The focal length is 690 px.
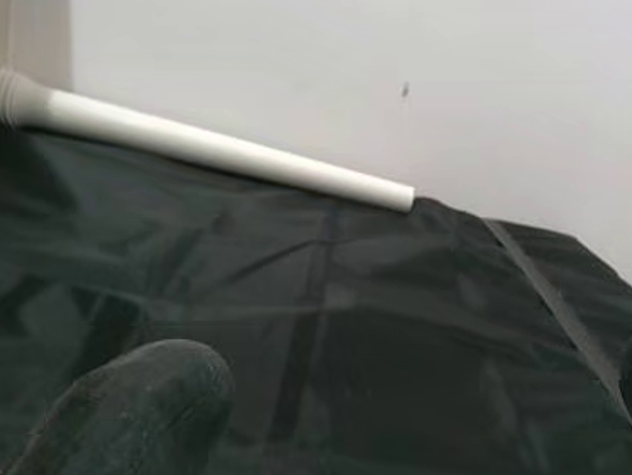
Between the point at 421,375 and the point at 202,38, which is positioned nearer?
the point at 421,375

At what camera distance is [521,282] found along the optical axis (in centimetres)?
48.5

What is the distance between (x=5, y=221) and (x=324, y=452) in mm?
235

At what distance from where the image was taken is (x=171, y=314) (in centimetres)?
32.7

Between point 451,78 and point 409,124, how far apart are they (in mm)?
56

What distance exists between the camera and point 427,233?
0.563 metres

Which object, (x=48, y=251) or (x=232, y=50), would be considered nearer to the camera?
(x=48, y=251)

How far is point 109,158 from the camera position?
56.5 centimetres

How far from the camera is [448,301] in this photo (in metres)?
0.424

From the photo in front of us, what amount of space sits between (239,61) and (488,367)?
0.395 meters

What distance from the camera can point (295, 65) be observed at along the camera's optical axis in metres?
0.635

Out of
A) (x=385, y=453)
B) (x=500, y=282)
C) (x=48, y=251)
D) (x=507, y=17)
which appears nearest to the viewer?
(x=385, y=453)

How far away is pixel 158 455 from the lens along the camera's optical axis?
0.241 feet

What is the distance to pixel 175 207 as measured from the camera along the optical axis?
0.480 metres

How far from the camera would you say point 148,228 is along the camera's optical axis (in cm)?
42.6

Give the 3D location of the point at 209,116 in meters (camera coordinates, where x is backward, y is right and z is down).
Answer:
(-0.647, -0.096, -0.109)

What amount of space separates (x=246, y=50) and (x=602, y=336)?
1.294ft

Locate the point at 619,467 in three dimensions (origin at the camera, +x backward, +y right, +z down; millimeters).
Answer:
(-286, 133, 101)

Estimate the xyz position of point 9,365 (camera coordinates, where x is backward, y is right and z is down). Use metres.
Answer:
(-0.252, -0.109, 0.046)

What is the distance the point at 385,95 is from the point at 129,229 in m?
0.310

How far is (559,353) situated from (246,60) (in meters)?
0.392

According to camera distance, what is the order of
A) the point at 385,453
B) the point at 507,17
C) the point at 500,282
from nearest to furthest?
the point at 385,453
the point at 500,282
the point at 507,17

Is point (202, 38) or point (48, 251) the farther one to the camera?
point (202, 38)
